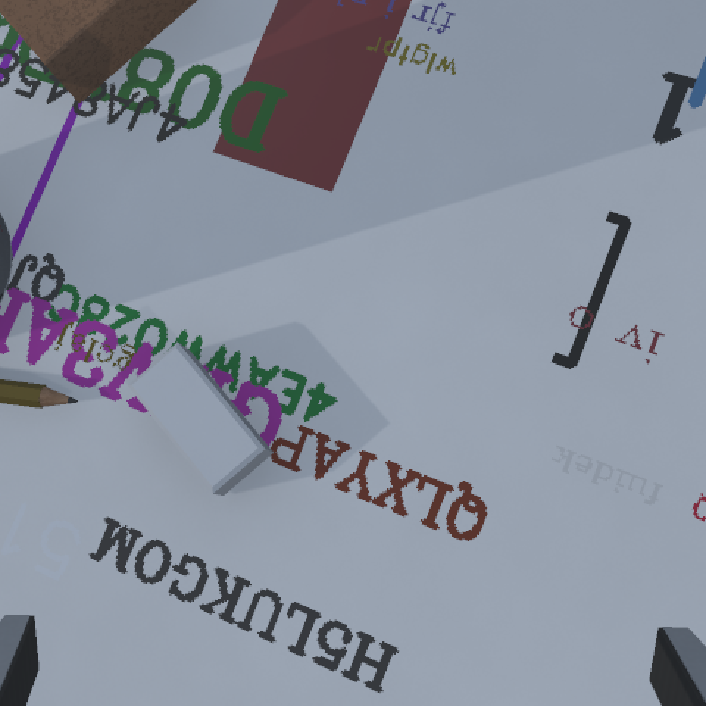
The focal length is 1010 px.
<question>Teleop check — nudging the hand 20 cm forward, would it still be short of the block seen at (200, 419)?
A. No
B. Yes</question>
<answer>A</answer>
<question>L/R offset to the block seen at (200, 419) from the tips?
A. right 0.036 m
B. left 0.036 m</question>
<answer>B</answer>
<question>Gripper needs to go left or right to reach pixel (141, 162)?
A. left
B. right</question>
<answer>A</answer>
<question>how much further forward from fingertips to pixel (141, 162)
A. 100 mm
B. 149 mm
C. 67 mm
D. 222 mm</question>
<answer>D</answer>
